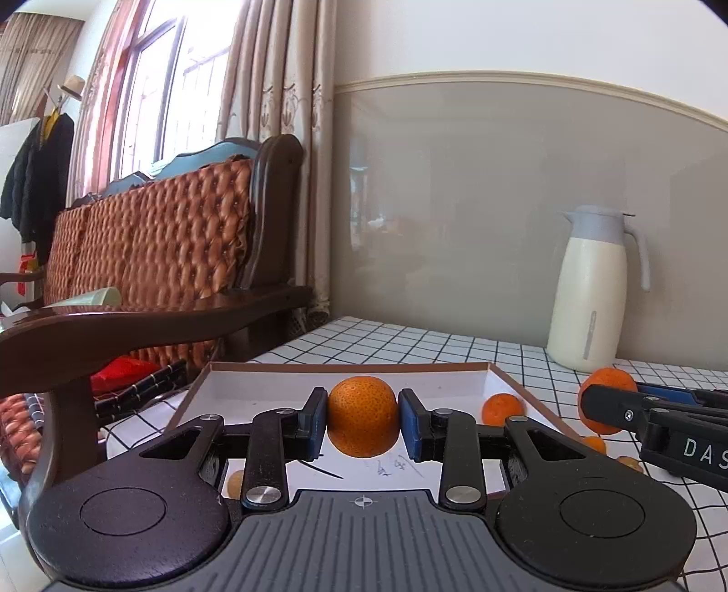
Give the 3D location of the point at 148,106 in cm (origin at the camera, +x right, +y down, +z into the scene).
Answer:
(-115.9, -111.9, 130.0)

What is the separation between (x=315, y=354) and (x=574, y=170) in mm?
592

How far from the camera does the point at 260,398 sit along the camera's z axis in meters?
0.356

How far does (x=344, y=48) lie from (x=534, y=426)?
3.050 ft

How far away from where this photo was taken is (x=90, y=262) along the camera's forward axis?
3.005 feet

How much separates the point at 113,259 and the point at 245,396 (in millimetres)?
841

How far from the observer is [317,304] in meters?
0.766

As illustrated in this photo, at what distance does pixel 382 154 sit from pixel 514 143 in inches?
11.15

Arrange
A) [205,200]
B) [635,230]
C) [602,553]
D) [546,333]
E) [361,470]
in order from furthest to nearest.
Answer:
[205,200], [546,333], [635,230], [361,470], [602,553]

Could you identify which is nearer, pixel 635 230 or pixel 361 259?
pixel 635 230

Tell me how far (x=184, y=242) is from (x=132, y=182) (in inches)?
20.97

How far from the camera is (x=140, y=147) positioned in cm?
134.4

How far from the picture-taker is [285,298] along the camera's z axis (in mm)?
646

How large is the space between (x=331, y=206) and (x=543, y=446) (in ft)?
2.438

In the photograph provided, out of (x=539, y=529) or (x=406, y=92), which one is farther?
(x=406, y=92)

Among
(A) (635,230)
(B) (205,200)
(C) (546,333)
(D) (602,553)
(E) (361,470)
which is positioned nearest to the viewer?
(D) (602,553)

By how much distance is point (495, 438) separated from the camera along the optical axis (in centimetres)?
8.9

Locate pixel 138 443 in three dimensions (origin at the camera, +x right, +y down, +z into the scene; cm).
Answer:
(-21.4, 12.2, 25.3)

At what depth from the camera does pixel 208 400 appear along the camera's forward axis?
317 millimetres

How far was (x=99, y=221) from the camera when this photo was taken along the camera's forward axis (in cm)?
93.0

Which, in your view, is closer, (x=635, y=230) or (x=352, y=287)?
(x=635, y=230)

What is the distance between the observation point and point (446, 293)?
68.3 cm

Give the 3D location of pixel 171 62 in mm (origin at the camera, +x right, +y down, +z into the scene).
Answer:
(-873, -1143, 1034)
